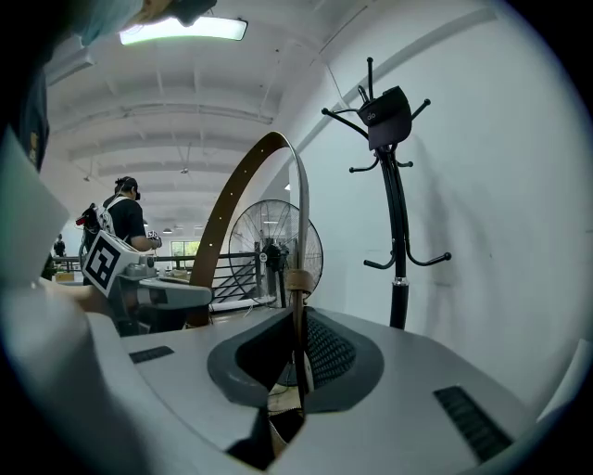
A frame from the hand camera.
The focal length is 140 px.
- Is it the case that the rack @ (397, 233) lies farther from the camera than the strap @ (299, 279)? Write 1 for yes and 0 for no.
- 1
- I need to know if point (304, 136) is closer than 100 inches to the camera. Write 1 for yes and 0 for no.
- 1
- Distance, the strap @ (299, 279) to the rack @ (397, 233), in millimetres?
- 379 millimetres
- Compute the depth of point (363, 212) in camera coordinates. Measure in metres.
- 0.789 metres
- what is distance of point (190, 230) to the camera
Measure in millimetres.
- 4429 millimetres
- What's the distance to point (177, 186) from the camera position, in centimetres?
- 375.6 centimetres
